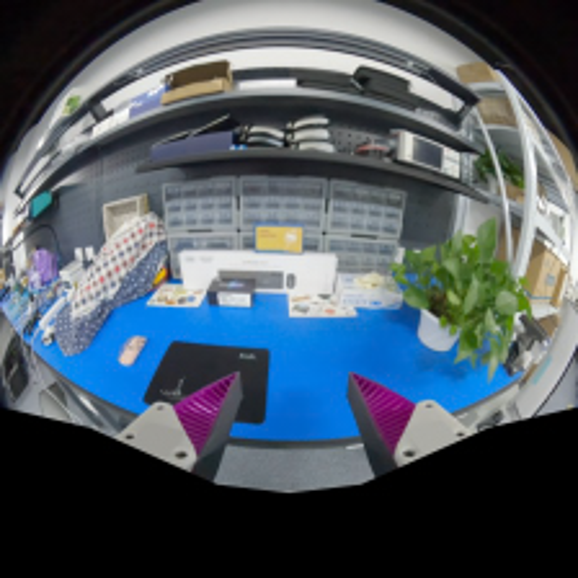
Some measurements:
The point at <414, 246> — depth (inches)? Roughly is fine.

Approx. 37 in.

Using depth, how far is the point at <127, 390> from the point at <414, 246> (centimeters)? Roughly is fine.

Approx. 118 cm.

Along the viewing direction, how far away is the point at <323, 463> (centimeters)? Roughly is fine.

Approx. 90 cm.

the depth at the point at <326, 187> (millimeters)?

Approx. 671 mm.

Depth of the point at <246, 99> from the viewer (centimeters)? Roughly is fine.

Approx. 53 cm.

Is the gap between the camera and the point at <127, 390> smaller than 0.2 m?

Nope.

